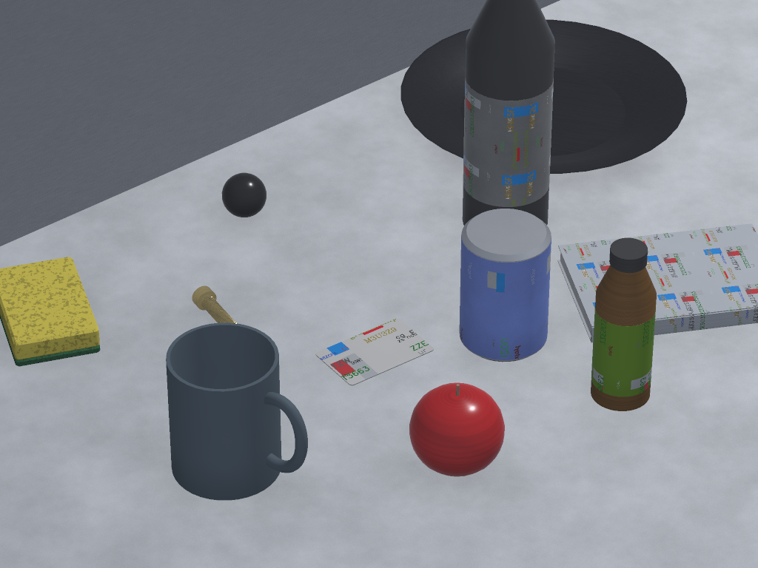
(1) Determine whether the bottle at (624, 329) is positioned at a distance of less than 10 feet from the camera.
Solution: Yes
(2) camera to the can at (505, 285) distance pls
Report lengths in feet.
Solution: 8.1 feet
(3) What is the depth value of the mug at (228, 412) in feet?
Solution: 7.7 feet
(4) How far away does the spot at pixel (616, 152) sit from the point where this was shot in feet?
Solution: 9.1 feet
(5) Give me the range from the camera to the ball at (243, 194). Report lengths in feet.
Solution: 8.8 feet
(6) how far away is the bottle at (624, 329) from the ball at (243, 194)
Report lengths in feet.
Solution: 1.4 feet
